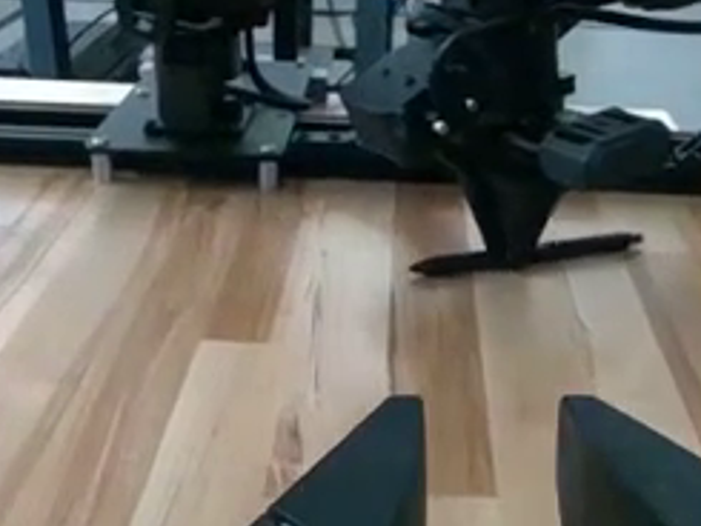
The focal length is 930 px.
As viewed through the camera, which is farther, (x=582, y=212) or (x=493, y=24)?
(x=582, y=212)

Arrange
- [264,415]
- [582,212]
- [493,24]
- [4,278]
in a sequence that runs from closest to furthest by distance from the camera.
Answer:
1. [264,415]
2. [493,24]
3. [4,278]
4. [582,212]

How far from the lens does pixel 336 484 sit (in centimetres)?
8.0

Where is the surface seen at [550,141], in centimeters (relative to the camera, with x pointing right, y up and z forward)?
(9.4, 5.6, 42.7)

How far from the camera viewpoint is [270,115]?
2.156 feet

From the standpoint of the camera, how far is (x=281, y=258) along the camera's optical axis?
1.742 ft

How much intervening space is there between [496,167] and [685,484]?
408mm

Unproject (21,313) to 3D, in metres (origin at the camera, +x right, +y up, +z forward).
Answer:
(-0.162, -0.025, 0.472)

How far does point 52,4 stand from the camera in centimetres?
165.9

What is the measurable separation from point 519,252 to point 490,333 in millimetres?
71

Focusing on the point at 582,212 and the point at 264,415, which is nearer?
the point at 264,415

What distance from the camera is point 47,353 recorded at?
0.441 metres

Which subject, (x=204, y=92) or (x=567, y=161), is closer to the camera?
(x=567, y=161)

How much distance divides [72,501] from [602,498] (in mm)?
300

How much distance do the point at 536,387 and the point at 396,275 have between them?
0.124 metres

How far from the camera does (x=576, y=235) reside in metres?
0.563

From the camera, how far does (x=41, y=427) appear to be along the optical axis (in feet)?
1.284

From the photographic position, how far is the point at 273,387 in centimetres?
41.8

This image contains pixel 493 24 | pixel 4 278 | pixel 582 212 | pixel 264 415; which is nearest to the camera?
pixel 264 415

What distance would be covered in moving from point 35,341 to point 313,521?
0.405 m

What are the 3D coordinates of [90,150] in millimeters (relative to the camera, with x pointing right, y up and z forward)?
(-168, 73, 619)

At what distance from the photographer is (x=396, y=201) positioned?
0.604 metres

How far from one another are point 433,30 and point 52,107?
33.8cm
